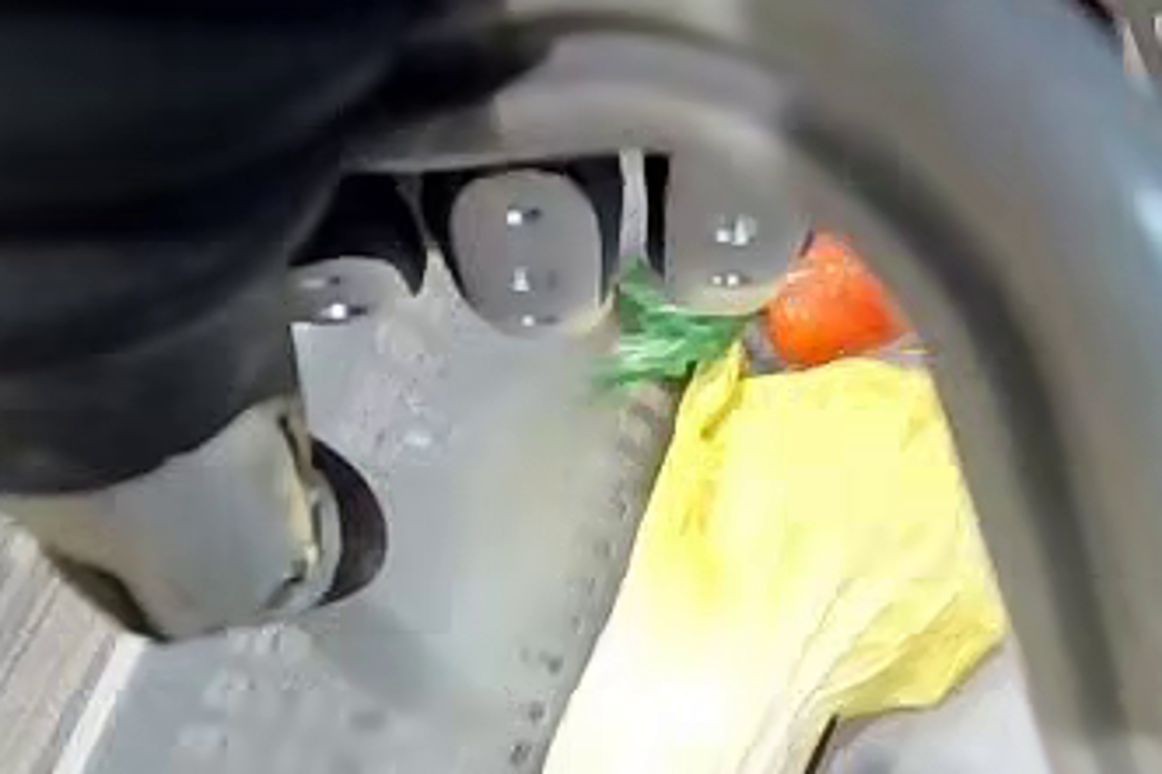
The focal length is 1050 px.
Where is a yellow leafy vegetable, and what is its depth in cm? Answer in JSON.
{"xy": [810, 576], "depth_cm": 29.8}
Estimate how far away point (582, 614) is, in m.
0.322
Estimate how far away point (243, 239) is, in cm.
6.1
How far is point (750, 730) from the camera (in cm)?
29.4
